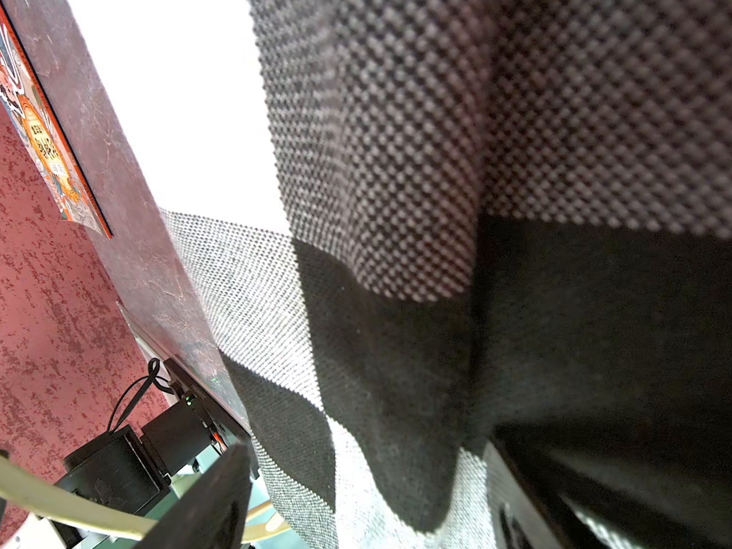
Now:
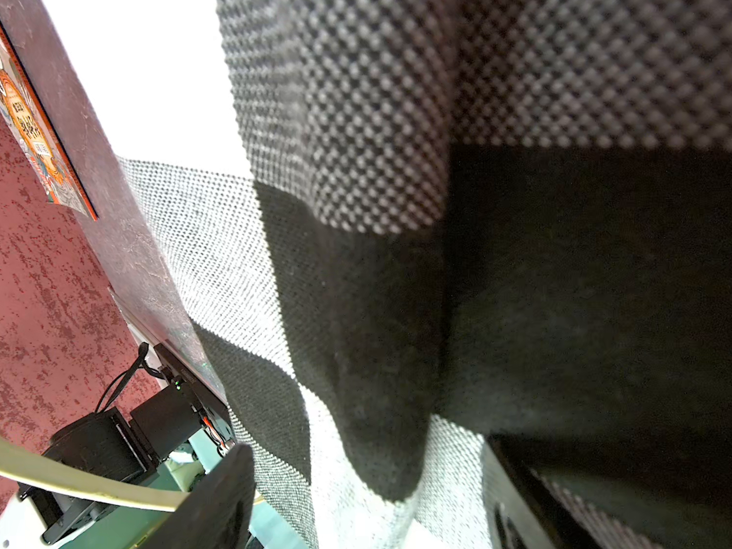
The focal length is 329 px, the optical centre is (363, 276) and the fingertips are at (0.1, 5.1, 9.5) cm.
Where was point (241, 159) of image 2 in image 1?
[281, 219]
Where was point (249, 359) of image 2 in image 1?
[277, 391]
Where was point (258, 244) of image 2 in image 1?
[292, 291]
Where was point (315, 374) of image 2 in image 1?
[345, 409]
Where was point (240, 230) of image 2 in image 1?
[275, 277]
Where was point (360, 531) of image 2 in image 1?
out of view
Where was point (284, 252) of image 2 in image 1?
[318, 299]
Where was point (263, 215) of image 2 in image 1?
[299, 266]
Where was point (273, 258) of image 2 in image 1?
[307, 304]
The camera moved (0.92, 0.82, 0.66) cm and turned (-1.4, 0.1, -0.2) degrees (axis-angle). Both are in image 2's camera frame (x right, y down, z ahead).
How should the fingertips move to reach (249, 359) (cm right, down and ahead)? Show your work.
In image 1: (277, 391)
Lens distortion: small
Without the rotation = (277, 391) rotated by (1.4, -0.1, 0.2) degrees = (277, 382)
Parallax in x = 277 - 249 = 28 px
Pixels from centre = 277 - 363 = -86 px
Depth = (focal length * move right - pixels from centre * move ahead) / parallax = (329 * 0.92 - (-86) * 0.66) / 28 = (302.68 - (-56.76)) / 28 = 359.44 / 28 = 12.8 cm
Right of the camera: about -4.4 cm
Down from the camera: about 3.0 cm
Offset = (right, down, depth) - fingertips = (-4.4, 3.0, 12.8) - (0.1, 5.1, 9.5) = (-4.5, -2.1, 3.3) cm
Between the fingers? no
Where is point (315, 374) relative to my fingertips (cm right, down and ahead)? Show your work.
In image 1: (345, 409)
Lens distortion: small
Without the rotation = (345, 409) rotated by (1.4, -0.1, 0.2) degrees = (344, 400)
Parallax in x = 344 - 315 = 29 px
Pixels from centre = 344 - 363 = -19 px
Depth = (focal length * move right - pixels from centre * move ahead) / parallax = (329 * 0.92 - (-19) * 0.66) / 29 = (302.68 - (-12.54)) / 29 = 315.22 / 29 = 10.9 cm
Right of the camera = (x - centre x) * depth / focal length = (315 - 363) * 10.9 / 329 = -1.6 cm
Down from the camera = (y - centre y) * depth / focal length = (374 - 276) * 10.9 / 329 = 3.2 cm
Offset = (right, down, depth) - fingertips = (-1.6, 3.2, 10.9) - (0.1, 5.1, 9.5) = (-1.7, -1.9, 1.4) cm
Between the fingers? no
